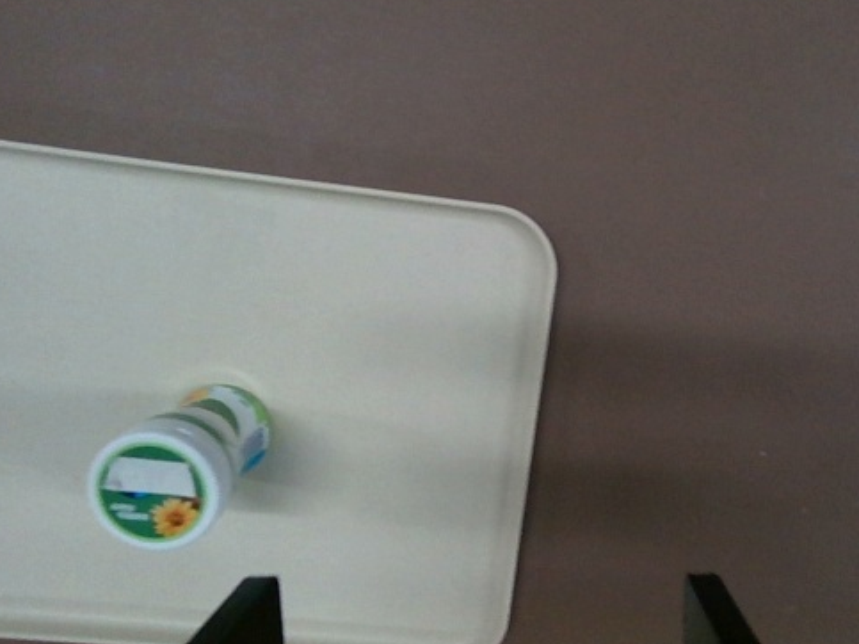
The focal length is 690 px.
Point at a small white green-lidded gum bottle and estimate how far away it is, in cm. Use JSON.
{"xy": [159, 484], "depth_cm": 28.6}
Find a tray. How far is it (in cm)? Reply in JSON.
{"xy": [120, 281], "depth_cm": 35.2}
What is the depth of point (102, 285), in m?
0.352
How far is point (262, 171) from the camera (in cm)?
34.8
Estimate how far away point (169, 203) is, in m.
0.346
